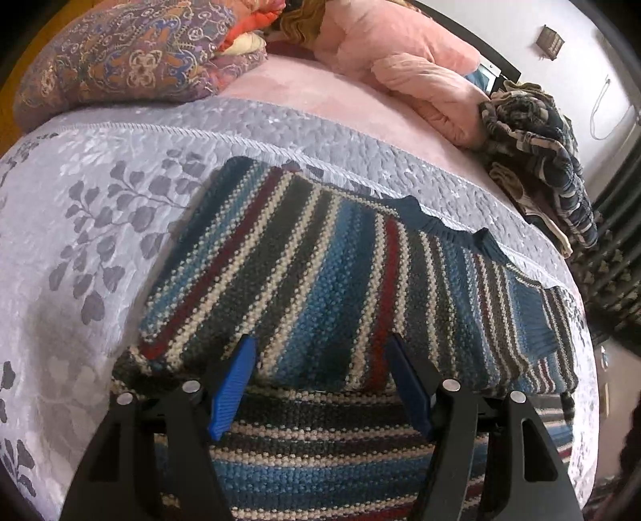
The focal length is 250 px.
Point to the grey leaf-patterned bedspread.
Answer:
(80, 225)

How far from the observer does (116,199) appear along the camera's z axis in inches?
6.33

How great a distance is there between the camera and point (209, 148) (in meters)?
0.224

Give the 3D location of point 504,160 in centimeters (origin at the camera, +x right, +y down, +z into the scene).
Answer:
(49.3, -29.8, 46.9)

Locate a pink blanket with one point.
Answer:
(401,60)

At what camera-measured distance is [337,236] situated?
0.583 ft

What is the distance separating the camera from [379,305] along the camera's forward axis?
15.5 cm

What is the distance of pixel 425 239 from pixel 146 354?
0.225m

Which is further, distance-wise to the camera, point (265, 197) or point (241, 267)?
point (265, 197)

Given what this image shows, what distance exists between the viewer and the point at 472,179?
0.421m

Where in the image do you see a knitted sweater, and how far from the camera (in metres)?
(321, 281), 0.154 metres

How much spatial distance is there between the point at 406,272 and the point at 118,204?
253 mm

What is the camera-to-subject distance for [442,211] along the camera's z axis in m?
0.301

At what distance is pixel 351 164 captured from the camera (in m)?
0.282

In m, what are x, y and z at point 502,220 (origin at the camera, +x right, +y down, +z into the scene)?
(0.330, -0.094, 0.348)

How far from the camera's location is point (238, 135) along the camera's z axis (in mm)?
248

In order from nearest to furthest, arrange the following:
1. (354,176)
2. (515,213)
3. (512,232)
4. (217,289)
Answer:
(217,289), (354,176), (512,232), (515,213)

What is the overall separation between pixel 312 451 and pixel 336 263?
11.9 centimetres

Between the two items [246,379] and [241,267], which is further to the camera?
[241,267]

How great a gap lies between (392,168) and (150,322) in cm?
33.2
